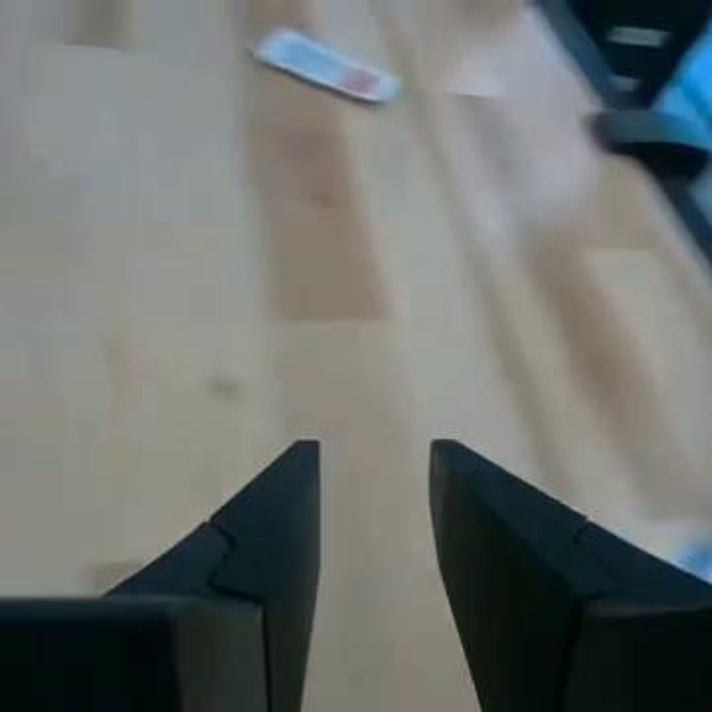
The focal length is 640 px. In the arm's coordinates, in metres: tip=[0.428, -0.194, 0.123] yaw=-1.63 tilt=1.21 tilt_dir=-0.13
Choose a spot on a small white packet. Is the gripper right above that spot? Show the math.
Small white packet: pixel (287, 50)
Where the gripper would land: (314, 650)
Offset right in the image: about -0.026 m
Offset up in the image: about 0.258 m
Image right, in the arm's axes = (cos(yaw), sin(yaw)) = (cos(-1.63), sin(-1.63)) = (-0.059, -0.998)
Image up, in the arm's axes = (-sin(yaw), cos(yaw)) = (0.998, -0.059)
Move = offset right * image right + offset up * image up = -0.026 * (-0.059, -0.998) + 0.258 * (0.998, -0.059) = (0.259, 0.011) m
New position = tip + move = (0.428, -0.194) + (0.259, 0.011) = (0.687, -0.183) m
Length of the move = sqrt(0.259^2 + 0.011^2) = 0.259 m
Lined up (within 0.02 m)? 0.259 >= 0.02, so no
